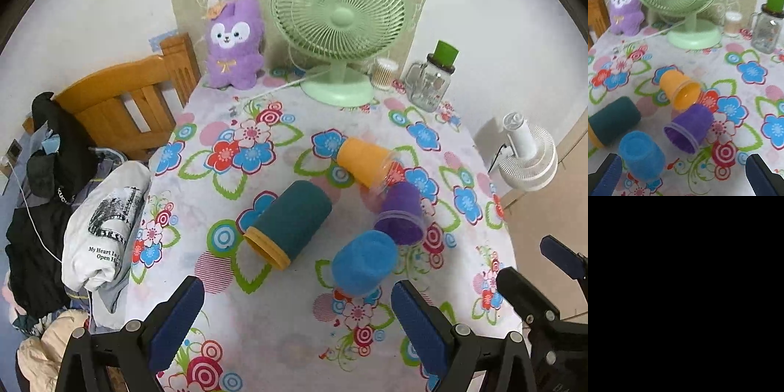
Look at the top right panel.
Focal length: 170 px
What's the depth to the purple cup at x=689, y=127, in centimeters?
approximately 27.4cm
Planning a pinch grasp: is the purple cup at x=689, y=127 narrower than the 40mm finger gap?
no
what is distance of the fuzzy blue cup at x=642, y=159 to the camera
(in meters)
approximately 0.236m
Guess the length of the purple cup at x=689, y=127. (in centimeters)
approximately 9.1cm
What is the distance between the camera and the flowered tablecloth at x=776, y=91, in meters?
approximately 0.392m
